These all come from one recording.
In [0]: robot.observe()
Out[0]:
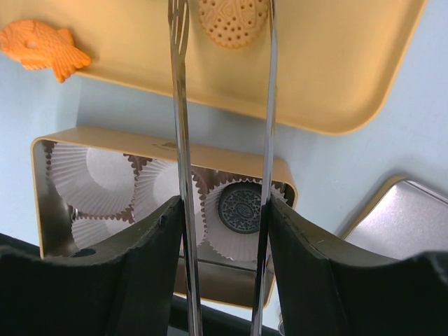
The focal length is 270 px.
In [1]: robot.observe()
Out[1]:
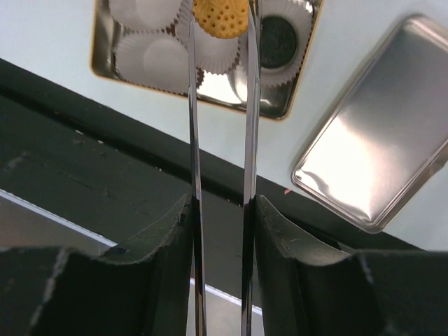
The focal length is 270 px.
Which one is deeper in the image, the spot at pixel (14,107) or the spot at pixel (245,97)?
the spot at pixel (14,107)
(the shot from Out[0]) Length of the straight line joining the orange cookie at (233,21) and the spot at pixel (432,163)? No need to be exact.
19 cm
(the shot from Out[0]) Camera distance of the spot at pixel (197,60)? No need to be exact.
21 cm
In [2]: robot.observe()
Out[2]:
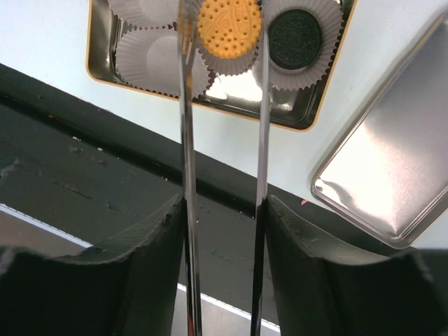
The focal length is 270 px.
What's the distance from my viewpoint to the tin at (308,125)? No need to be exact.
21 cm
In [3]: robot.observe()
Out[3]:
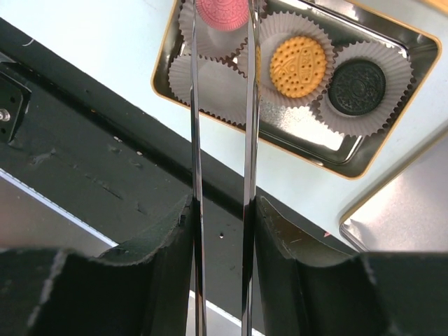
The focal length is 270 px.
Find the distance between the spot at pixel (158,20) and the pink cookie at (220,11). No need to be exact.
9 cm
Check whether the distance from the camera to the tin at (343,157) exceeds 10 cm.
yes
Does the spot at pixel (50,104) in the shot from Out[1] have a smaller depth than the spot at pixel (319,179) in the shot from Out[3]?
no
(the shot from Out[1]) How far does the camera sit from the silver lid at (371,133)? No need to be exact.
28 cm
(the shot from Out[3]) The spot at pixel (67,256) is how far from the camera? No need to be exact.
4 cm
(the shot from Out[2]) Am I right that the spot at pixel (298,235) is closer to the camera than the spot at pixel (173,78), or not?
yes
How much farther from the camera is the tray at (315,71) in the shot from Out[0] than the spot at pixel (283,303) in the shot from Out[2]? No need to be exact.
10 cm
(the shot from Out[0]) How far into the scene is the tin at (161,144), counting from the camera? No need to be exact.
21 cm
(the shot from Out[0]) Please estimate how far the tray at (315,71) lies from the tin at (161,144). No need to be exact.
13 cm
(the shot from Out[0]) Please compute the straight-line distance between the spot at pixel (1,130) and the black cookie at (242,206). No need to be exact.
23 cm
